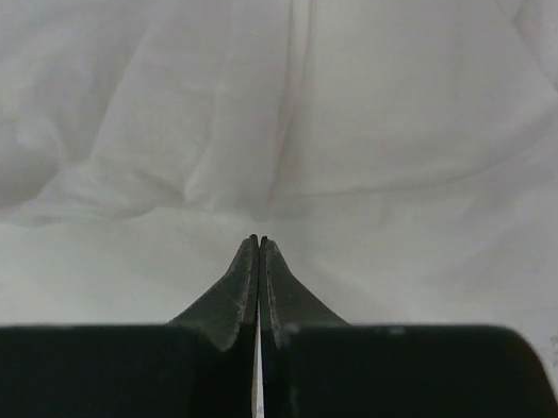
The spot at <194, 154> — depth?

6.7 inches

I want to know how far the spot at <105, 229> is from the camera.

6.9 inches

does the spot at <455, 234> sit further than 18 inches away from the lens

No

What's the distance to the spot at <50, 48> from the camera position?

6.2 inches

What is the depth value of the spot at <86, 164>?

6.6 inches

what is distance of the spot at <197, 168> to the camera

6.7 inches

How much distance separates the camera from the spot at <438, 10>?

6.3 inches

how far the spot at <194, 154> from the spot at <105, 229>

2.0 inches

